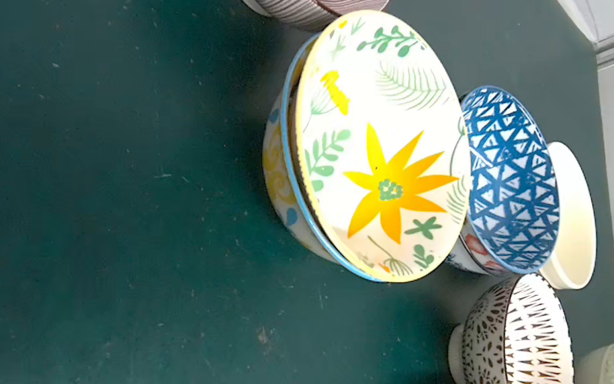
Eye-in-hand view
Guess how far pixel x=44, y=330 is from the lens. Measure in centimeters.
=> approximately 15.9 centimeters
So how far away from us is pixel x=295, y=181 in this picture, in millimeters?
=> approximately 187 millimeters
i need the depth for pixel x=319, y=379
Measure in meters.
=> approximately 0.242 meters
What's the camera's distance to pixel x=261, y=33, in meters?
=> approximately 0.270 meters
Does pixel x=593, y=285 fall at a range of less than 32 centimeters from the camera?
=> no
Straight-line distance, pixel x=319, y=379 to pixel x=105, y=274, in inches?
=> approximately 5.0 inches
